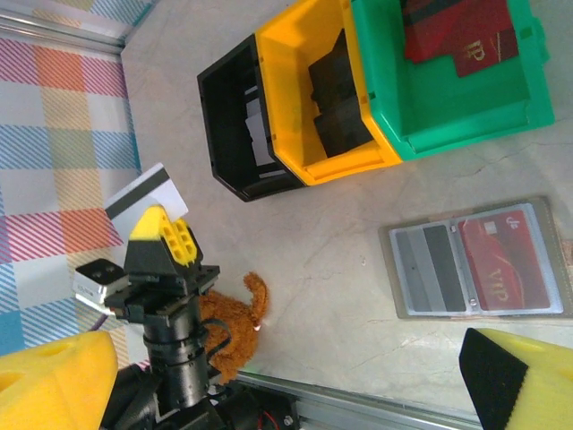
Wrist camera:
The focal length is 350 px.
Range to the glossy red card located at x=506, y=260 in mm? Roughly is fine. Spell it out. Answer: three hundred nine millimetres
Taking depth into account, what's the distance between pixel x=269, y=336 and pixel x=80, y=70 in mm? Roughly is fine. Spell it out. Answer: seven hundred nine millimetres
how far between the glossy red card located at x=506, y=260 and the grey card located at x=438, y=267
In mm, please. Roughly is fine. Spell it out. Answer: sixty millimetres
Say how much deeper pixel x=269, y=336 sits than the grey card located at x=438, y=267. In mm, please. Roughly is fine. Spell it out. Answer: one hundred ninety-nine millimetres
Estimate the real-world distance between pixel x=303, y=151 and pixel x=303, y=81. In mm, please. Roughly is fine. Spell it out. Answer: ninety millimetres
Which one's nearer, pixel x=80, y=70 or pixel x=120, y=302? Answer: pixel x=120, y=302
